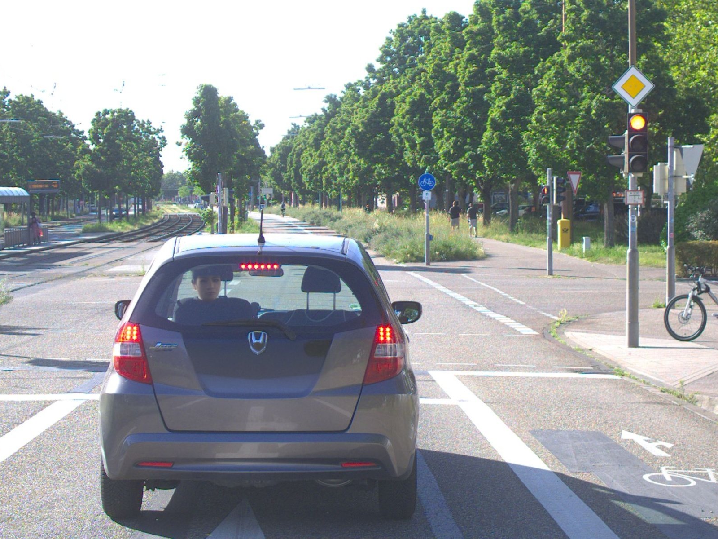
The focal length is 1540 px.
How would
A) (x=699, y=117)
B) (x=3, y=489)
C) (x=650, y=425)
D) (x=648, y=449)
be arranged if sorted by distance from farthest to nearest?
(x=699, y=117) > (x=650, y=425) > (x=648, y=449) > (x=3, y=489)

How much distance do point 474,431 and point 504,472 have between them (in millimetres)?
2105

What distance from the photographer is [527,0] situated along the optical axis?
3144 inches

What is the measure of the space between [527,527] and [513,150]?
60.5 m

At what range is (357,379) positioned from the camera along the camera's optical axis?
25.2 ft

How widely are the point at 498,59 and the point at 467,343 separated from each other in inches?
2309

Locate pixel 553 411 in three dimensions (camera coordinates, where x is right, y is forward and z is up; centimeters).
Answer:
(171, 1358, -124)

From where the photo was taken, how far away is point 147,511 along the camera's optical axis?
799 centimetres

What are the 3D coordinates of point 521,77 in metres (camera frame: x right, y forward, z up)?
(7.27, 68.82, 8.52)

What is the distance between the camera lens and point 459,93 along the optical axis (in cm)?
7959

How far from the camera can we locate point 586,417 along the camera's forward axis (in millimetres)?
13250

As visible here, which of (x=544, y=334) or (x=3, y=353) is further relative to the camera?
(x=544, y=334)

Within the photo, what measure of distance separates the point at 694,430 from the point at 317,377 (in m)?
5.71

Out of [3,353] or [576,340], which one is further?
[576,340]

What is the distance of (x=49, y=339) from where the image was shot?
21497 millimetres

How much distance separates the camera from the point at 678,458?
10855 mm

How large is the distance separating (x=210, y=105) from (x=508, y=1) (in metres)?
26.2

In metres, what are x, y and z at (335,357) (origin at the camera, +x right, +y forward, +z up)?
(-0.12, 7.64, -0.43)

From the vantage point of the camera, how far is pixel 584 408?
551 inches

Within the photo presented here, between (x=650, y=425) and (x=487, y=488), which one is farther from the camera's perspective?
(x=650, y=425)

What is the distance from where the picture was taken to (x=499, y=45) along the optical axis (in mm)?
79062

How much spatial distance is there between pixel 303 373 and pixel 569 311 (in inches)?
886

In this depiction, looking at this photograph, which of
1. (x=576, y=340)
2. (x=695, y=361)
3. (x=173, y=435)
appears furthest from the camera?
(x=576, y=340)
